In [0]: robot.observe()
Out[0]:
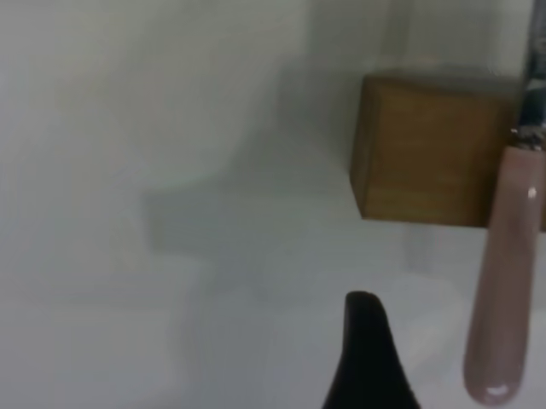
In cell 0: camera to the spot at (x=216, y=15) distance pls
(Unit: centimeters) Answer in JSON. {"result_cm": 15.5}
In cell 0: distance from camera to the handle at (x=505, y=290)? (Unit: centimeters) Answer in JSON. {"result_cm": 12.3}
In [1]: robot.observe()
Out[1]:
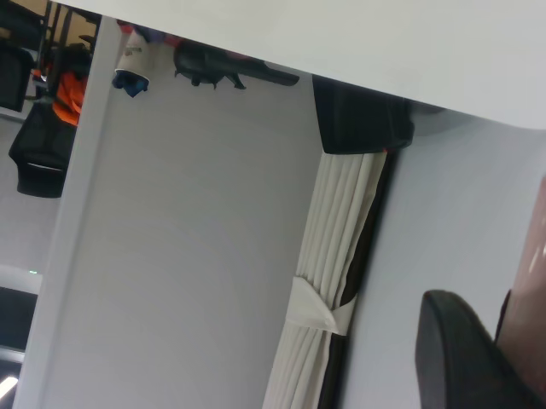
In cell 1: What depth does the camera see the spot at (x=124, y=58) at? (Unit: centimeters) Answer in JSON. {"result_cm": 147.7}
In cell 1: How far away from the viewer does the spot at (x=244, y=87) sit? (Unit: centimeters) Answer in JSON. {"result_cm": 154.6}
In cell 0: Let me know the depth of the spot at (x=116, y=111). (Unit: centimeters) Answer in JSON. {"result_cm": 16.6}
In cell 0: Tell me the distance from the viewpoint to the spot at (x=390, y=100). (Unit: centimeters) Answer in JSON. {"result_cm": 12.7}
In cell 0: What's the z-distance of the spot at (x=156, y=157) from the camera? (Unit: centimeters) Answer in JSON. {"result_cm": 17.1}
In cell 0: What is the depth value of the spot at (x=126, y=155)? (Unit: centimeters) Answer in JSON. {"result_cm": 17.1}
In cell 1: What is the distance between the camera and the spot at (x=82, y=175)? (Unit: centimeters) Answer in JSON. {"result_cm": 158.1}
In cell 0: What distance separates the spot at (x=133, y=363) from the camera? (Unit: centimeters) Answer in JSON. {"result_cm": 20.1}
